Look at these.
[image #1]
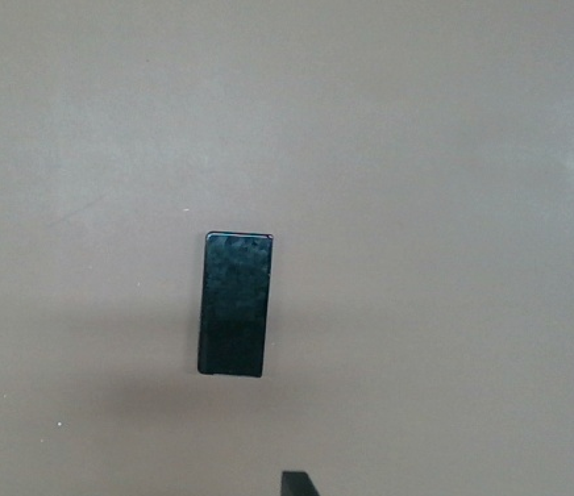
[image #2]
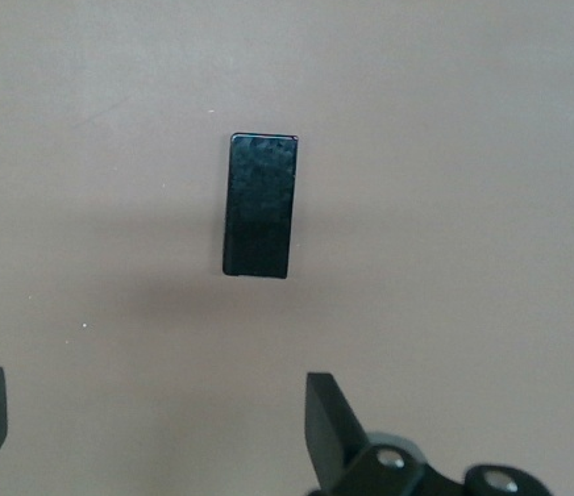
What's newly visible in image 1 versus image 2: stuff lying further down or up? up
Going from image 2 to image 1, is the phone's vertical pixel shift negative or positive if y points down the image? positive
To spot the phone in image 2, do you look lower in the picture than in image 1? no
